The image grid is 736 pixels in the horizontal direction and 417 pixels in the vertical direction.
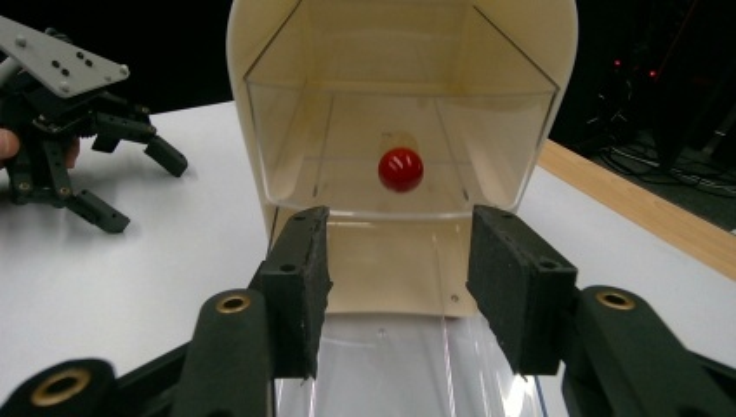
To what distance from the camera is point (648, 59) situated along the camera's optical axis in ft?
5.533

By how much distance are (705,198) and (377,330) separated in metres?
1.819

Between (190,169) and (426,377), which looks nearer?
(426,377)

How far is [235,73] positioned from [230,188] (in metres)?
0.238

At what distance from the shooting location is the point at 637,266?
11.68 inches

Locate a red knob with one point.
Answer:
(400, 167)

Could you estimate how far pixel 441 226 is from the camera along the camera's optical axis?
1.005 feet

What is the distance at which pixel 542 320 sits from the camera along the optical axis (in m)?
0.074

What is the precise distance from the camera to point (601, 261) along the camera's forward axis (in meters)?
0.300

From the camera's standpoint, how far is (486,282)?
0.092m

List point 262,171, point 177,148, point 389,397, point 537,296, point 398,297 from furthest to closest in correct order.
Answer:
point 177,148, point 398,297, point 389,397, point 262,171, point 537,296

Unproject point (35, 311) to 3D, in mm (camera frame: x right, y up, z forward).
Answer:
(-220, -69, 248)

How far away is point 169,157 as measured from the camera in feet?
1.182

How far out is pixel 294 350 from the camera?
75 millimetres

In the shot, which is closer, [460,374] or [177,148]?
[460,374]

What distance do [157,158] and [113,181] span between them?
4.9cm

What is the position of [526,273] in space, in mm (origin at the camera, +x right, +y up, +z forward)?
(31, -13, 73)

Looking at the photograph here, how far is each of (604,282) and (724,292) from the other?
0.087m
